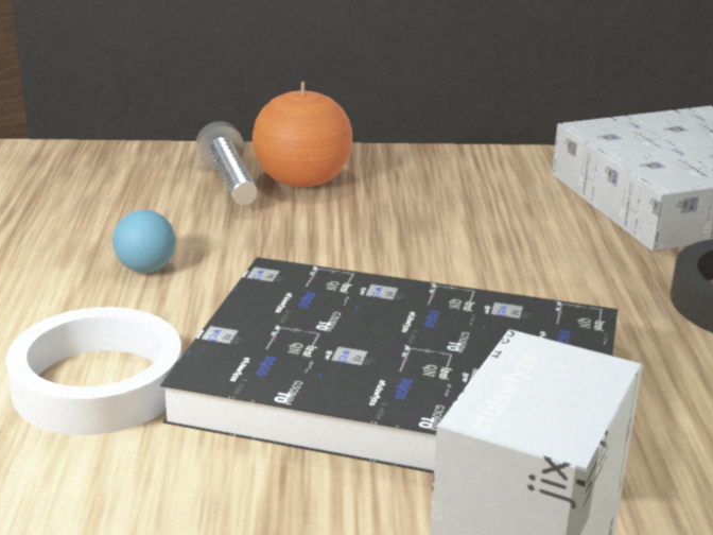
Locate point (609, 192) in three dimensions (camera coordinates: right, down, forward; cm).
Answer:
(19.1, -5.6, 85.5)

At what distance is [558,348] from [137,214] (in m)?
0.374

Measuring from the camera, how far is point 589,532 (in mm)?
427

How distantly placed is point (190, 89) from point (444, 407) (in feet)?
2.408

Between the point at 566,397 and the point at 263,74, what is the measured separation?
85.8 centimetres

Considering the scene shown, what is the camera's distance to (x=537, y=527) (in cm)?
41.2

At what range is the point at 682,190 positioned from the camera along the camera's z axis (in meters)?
0.798

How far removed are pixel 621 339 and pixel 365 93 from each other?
60.6cm

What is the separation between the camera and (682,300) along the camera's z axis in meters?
0.730

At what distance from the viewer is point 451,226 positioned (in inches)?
33.18

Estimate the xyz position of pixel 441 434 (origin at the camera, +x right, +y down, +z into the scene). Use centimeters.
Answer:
(3.1, 6.1, 41.4)

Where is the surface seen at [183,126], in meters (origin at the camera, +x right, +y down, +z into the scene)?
(-0.194, -0.157, 1.254)

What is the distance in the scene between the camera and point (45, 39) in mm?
1204

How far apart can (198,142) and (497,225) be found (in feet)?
0.831

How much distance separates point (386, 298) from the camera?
691mm

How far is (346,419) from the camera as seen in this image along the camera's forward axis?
0.582 m

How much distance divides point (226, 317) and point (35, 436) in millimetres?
131

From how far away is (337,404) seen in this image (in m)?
0.589
